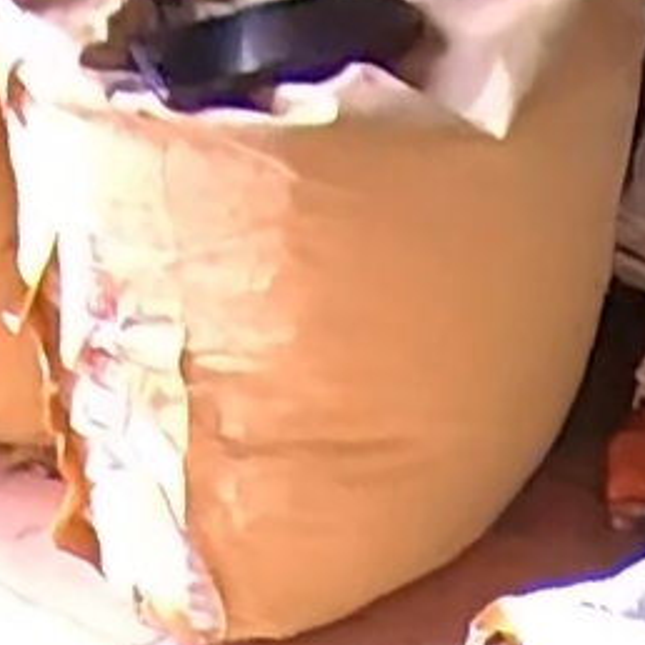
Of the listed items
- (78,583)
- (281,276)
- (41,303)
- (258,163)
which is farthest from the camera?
(78,583)

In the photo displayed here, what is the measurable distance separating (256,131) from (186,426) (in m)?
0.240

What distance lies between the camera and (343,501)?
100.4cm

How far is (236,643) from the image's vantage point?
1.067 metres

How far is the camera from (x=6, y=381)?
109.5cm

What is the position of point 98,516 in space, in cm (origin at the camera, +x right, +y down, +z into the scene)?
(-15.6, 13.5, 106.9)

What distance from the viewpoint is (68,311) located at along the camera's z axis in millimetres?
952

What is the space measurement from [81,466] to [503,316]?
30.8 cm

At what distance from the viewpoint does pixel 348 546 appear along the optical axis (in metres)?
1.040

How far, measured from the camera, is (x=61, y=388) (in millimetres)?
1009

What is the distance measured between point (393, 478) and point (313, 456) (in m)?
0.070

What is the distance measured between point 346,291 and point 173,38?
0.550 ft

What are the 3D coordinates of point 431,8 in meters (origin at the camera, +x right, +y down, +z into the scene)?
(0.056, -0.162, 0.815)

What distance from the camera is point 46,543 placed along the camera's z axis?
1130 mm

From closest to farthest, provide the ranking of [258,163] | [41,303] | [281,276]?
[258,163] < [281,276] < [41,303]

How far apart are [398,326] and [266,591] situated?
9.06 inches

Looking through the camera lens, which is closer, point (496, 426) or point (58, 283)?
point (58, 283)

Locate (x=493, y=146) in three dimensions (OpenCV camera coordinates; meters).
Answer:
(0.088, -0.091, 0.809)

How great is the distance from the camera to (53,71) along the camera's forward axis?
0.822 meters

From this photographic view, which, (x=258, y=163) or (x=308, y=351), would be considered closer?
(x=258, y=163)

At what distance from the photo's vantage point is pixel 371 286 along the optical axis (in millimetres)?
880

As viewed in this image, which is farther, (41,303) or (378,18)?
(41,303)

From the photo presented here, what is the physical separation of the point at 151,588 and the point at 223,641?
63mm
